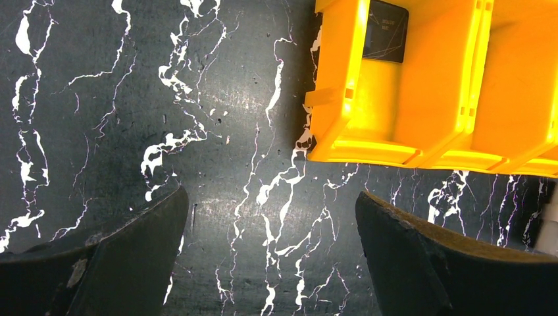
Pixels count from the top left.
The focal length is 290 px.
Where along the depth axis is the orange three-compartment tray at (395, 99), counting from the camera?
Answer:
Approximately 30.8 cm.
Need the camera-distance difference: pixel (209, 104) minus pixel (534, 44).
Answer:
Approximately -4.1 cm.
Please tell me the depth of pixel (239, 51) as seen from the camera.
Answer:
Approximately 25.6 cm.
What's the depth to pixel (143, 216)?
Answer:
Approximately 10.2 cm.
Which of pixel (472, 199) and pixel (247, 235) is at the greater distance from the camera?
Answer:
Pixel (472, 199).
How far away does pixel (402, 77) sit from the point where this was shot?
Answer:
Approximately 30.6 cm.
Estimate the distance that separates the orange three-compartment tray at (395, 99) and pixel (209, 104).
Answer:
Approximately 19.7 cm.
